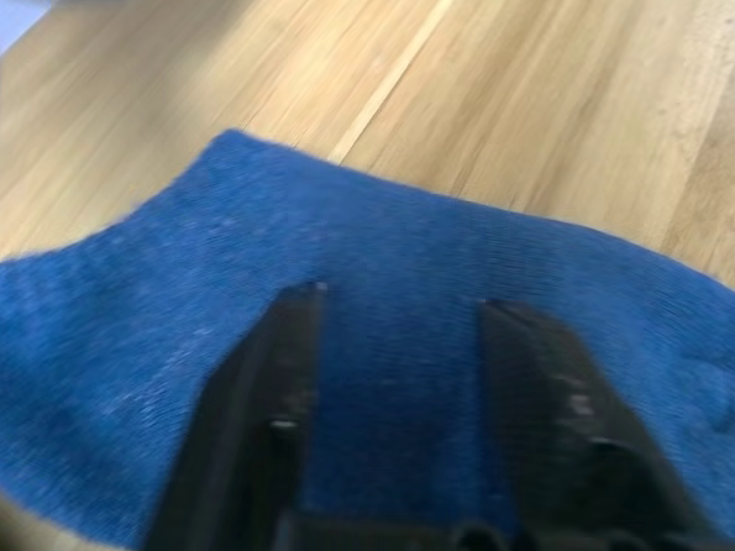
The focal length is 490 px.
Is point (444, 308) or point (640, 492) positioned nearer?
point (640, 492)

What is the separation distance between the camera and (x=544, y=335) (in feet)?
0.252

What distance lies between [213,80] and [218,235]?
0.059 metres

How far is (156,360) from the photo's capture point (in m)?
0.098

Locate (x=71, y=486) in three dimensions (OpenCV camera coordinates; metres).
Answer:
(-0.054, 0.039, 0.088)

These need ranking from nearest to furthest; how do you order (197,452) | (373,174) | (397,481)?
(197,452)
(397,481)
(373,174)

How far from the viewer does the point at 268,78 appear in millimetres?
148

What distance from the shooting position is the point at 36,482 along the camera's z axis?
0.088 meters

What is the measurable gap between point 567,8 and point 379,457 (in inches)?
5.75

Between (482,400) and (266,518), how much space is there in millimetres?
47

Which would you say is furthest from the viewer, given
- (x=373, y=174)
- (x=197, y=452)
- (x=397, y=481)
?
(x=373, y=174)

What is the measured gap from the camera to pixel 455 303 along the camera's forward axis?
103 mm

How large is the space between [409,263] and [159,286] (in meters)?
0.054

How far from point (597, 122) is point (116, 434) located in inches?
5.60

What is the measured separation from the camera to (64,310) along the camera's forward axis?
99 millimetres

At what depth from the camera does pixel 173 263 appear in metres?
0.113

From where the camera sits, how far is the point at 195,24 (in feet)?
0.522

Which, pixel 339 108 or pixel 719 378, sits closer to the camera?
pixel 719 378

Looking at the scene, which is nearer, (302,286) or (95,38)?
(302,286)

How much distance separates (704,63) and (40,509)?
7.79 inches

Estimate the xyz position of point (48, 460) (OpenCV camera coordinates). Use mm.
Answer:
(-59, 34, 89)

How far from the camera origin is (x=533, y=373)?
2.93 inches

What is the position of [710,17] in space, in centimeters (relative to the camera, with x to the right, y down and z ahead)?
(10.4, -7.8, 14.8)
